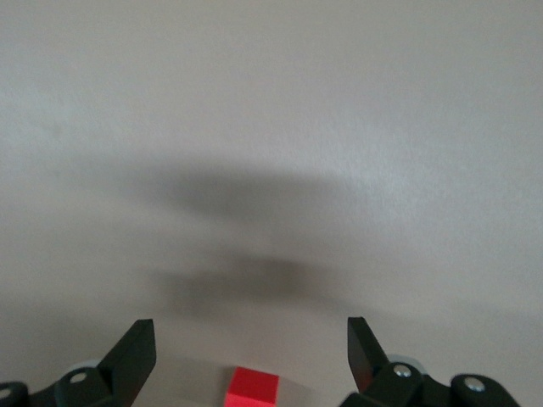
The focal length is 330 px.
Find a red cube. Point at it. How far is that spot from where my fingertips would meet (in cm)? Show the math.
Where the fingertips would meet: pixel (251, 324), depth ≈ 16.4 cm
Red cube: pixel (253, 389), depth ≈ 24.2 cm
Forward = object depth - fingertip depth = 24.2 - 16.4 = 7.8 cm
Right of the fingertips ≈ -0.4 cm
Down from the fingertips ≈ 7.7 cm
Distance = sqrt(forward^2 + right^2 + down^2) = sqrt(7.8^2 + (-0.4)^2 + 7.7^2) = 11.0 cm
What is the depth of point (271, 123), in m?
0.25
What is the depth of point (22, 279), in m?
0.27
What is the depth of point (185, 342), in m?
0.27
